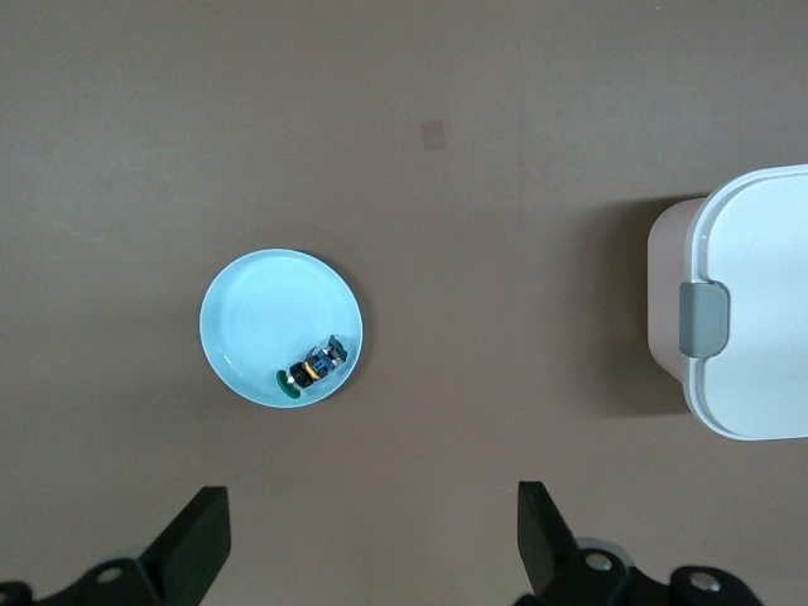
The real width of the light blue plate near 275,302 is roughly 18.1 centimeters.
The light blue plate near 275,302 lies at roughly 56.3 centimeters from the camera.
